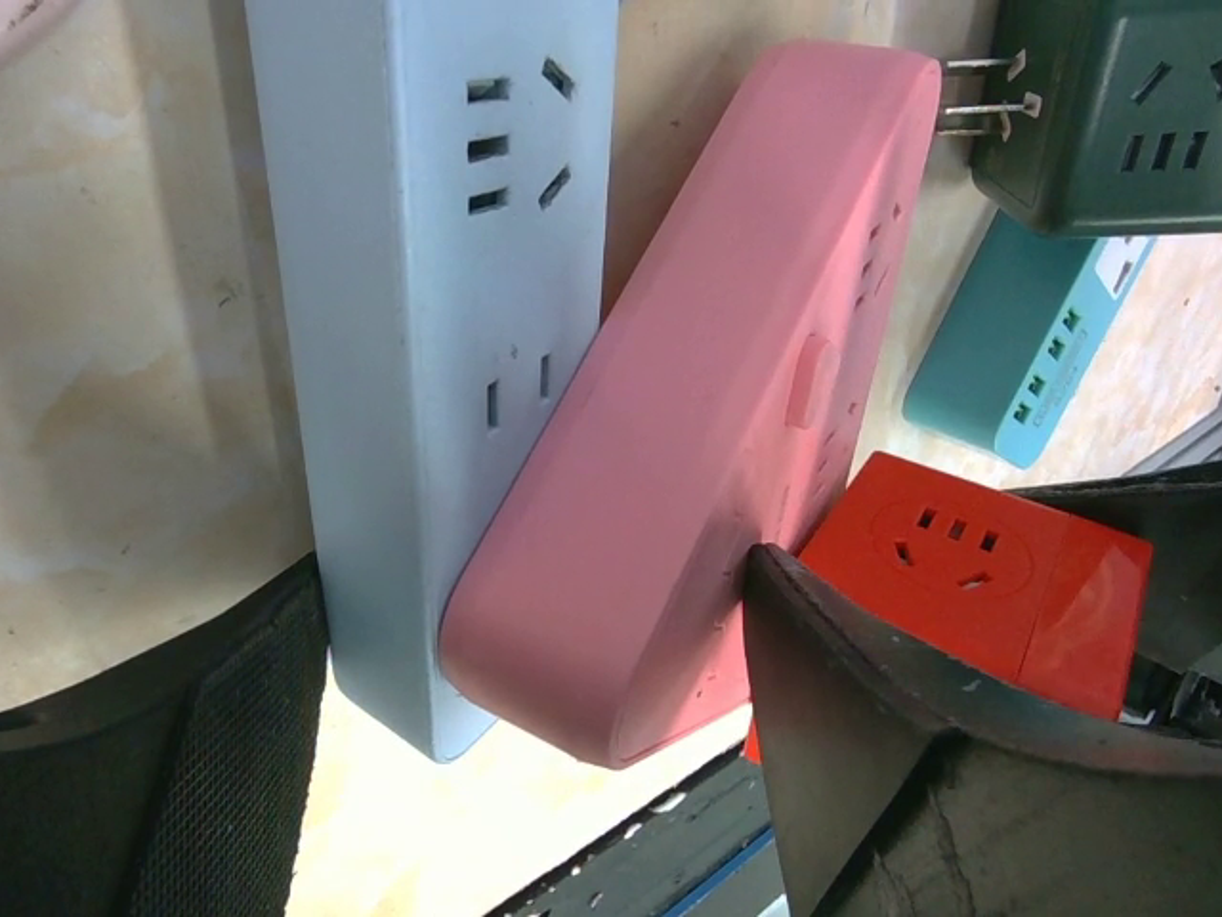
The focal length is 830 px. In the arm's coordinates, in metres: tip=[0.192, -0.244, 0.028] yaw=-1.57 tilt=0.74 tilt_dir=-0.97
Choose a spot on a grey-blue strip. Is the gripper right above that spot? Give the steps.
Grey-blue strip: pixel (426, 287)
Going straight down, the gripper lands at: (540, 565)
Error right in the image ≈ -0.028 m
Error up in the image ≈ 0.059 m
Image right, in the arm's axes = (cos(yaw), sin(yaw)) = (cos(-1.57), sin(-1.57)) = (0.001, -1.000)
Image up, in the arm's axes = (-sin(yaw), cos(yaw)) = (1.000, 0.001)
Move = error right × image right + error up × image up = -0.028 × (0.001, -1.000) + 0.059 × (1.000, 0.001) = (0.059, 0.028) m
Target = tip + move = (0.192, -0.244) + (0.059, 0.028) = (0.251, -0.216) m
Length of the move = √(0.059² + 0.028²) = 0.065 m
Lined up (within 0.02 m)? 0.065 ≥ 0.02, so no
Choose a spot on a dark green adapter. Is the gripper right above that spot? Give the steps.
Dark green adapter: pixel (1148, 115)
Going straight down, the gripper lands at: (540, 565)
Error right in the image ≈ 0.146 m
Error up in the image ≈ 0.071 m
Image right, in the arm's axes = (cos(yaw), sin(yaw)) = (cos(-1.57), sin(-1.57)) = (0.001, -1.000)
Image up, in the arm's axes = (-sin(yaw), cos(yaw)) = (1.000, 0.001)
Move = error right × image right + error up × image up = 0.146 × (0.001, -1.000) + 0.071 × (1.000, 0.001) = (0.071, -0.146) m
Target = tip + move = (0.192, -0.244) + (0.071, -0.146) = (0.263, -0.390) m
Length of the move = √(0.071² + (-0.146)²) = 0.162 m
Lined up (within 0.02 m)? 0.162 ≥ 0.02, so no
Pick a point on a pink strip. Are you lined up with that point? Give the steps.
Pink strip: pixel (711, 383)
Going straight down, the gripper lands at: (540, 565)
Error right in the image ≈ 0.014 m
Error up in the image ≈ 0.040 m
Image right, in the arm's axes = (cos(yaw), sin(yaw)) = (cos(-1.57), sin(-1.57)) = (0.001, -1.000)
Image up, in the arm's axes = (-sin(yaw), cos(yaw)) = (1.000, 0.001)
Move = error right × image right + error up × image up = 0.014 × (0.001, -1.000) + 0.040 × (1.000, 0.001) = (0.040, -0.014) m
Target = tip + move = (0.192, -0.244) + (0.040, -0.014) = (0.232, -0.258) m
Length of the move = √(0.040² + (-0.014)²) = 0.042 m
Lined up (within 0.02 m)? 0.042 ≥ 0.02, so no
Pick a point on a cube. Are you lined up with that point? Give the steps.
Cube: pixel (980, 574)
Going straight down, the gripper lands at: (540, 565)
Error right in the image ≈ 0.075 m
Error up in the image ≈ -0.008 m
Image right, in the arm's axes = (cos(yaw), sin(yaw)) = (cos(-1.57), sin(-1.57)) = (0.001, -1.000)
Image up, in the arm's axes = (-sin(yaw), cos(yaw)) = (1.000, 0.001)
Move = error right × image right + error up × image up = 0.075 × (0.001, -1.000) + (-0.008) × (1.000, 0.001) = (-0.008, -0.075) m
Target = tip + move = (0.192, -0.244) + (-0.008, -0.075) = (0.184, -0.319) m
Length of the move = √((-0.008)² + (-0.075)²) = 0.075 m
Lined up (within 0.02 m)? 0.075 ≥ 0.02, so no
